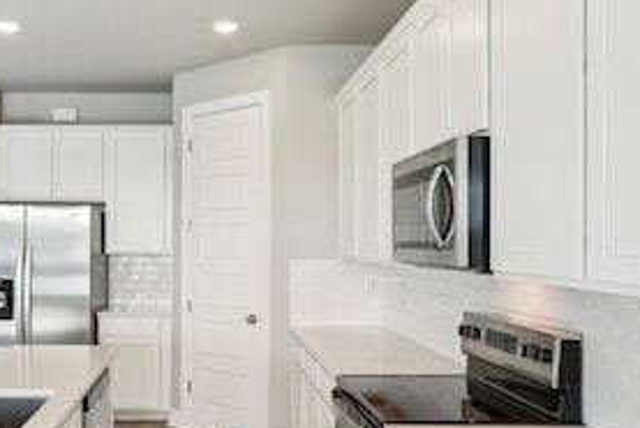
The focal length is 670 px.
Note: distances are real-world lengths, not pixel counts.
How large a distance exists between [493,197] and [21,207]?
397 cm

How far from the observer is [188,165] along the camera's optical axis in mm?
4944

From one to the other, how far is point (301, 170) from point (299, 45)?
0.83m

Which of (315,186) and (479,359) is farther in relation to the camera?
(315,186)

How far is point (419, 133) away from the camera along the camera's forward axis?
2.63 m

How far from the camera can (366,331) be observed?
403 centimetres

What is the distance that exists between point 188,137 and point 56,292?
1.55 m

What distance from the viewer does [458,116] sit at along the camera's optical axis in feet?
7.34

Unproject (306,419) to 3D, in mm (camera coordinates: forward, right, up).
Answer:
(3572, -93, -1100)

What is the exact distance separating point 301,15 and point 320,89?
0.71 metres

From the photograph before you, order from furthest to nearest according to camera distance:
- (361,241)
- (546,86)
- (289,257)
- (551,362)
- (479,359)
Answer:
(289,257), (361,241), (479,359), (551,362), (546,86)

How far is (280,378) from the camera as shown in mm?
4373

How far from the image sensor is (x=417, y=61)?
2.66 meters

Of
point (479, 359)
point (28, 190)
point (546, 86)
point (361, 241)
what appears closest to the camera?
point (546, 86)

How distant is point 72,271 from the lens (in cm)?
486

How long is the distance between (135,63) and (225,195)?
119 centimetres

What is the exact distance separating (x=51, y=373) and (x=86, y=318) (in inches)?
98.4

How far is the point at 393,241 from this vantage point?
281cm

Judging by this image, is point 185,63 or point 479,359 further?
point 185,63

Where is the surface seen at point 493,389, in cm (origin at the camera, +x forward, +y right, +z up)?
(239, 57, -60)

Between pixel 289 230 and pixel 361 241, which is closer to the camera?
pixel 361 241

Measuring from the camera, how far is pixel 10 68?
15.7ft

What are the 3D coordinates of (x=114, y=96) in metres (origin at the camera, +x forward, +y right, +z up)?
(5.72, -1.83, 1.04)
